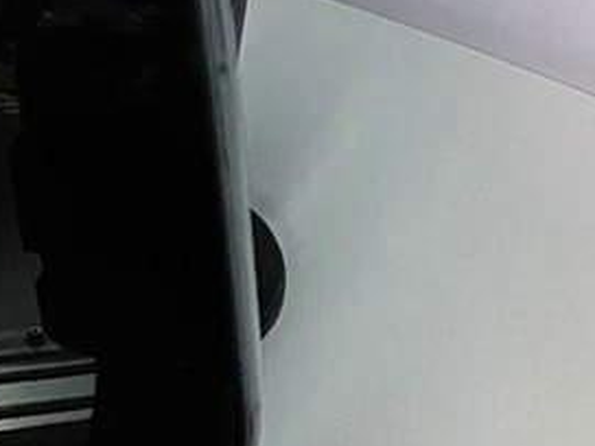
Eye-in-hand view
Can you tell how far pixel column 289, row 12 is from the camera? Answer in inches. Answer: Approx. 22 inches
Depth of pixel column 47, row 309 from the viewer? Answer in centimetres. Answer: Approx. 6 centimetres
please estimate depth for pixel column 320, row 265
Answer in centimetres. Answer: Approx. 39 centimetres
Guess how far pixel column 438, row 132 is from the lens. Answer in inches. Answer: Approx. 19 inches
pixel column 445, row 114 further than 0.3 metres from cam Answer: Yes
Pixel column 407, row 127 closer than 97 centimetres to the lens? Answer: Yes
